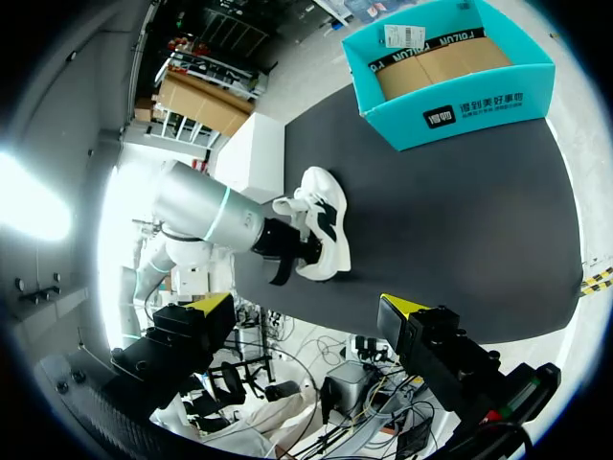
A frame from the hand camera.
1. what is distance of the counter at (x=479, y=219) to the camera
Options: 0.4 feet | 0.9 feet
0.9 feet
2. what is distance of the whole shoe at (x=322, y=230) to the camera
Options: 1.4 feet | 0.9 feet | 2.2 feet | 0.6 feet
1.4 feet
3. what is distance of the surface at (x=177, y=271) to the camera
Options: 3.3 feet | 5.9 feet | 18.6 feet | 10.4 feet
10.4 feet
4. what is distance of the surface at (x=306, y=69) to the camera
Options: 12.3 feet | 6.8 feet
6.8 feet
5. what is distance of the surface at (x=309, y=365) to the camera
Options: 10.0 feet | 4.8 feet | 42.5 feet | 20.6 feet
4.8 feet
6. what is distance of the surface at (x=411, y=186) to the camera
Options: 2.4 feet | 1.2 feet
1.2 feet
